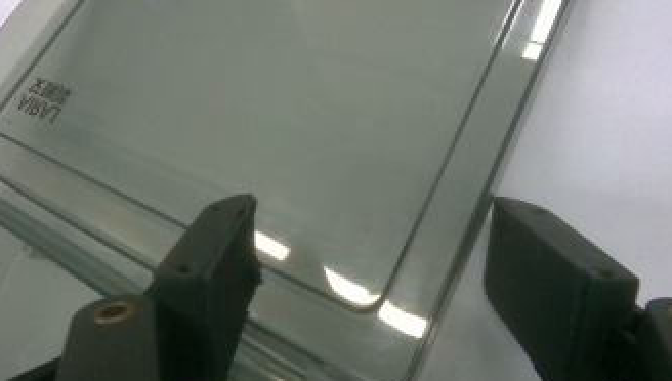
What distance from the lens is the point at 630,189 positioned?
0.107 meters

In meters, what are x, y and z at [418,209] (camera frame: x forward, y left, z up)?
(0.122, -0.023, -0.005)

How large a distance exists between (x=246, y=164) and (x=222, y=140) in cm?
1.7

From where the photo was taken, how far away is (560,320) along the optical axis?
70mm

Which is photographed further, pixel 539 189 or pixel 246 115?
pixel 246 115

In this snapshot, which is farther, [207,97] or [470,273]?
[207,97]

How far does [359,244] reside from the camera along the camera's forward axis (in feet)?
0.410

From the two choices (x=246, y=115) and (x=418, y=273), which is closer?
(x=418, y=273)

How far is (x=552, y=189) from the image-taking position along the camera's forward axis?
0.373ft

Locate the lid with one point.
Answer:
[257, 82]

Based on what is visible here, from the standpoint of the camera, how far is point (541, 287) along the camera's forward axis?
0.075 m

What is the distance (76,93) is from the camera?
0.597ft

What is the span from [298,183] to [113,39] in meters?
0.115

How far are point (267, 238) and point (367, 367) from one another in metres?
0.043

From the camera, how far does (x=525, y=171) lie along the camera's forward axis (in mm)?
117

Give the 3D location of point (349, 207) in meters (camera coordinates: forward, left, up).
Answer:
(0.129, -0.004, -0.005)

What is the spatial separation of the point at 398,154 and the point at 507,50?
0.141ft

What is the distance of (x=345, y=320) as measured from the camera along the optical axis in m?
0.120
